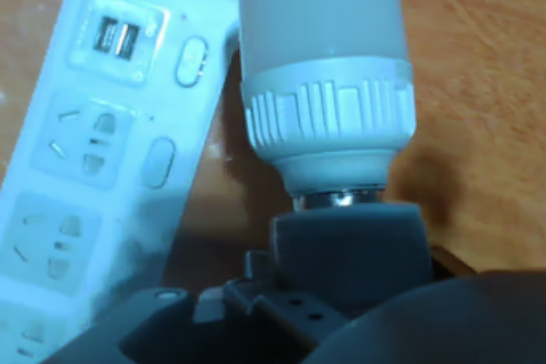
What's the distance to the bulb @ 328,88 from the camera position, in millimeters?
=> 166 millimeters
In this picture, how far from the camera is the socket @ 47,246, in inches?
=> 10.9 inches
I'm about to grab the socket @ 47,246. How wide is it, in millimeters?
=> 33 millimeters
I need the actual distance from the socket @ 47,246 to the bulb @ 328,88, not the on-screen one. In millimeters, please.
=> 155 millimeters
